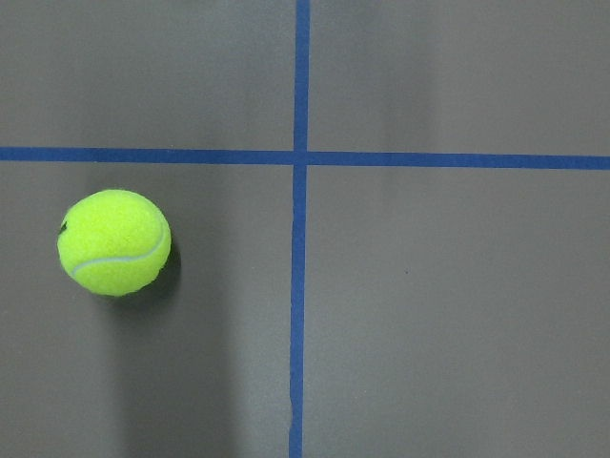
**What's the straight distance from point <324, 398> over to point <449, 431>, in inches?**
4.0 inches

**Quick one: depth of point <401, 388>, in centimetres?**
33.8 centimetres

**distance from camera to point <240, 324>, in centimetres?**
33.1 centimetres

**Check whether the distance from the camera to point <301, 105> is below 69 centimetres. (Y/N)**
Y

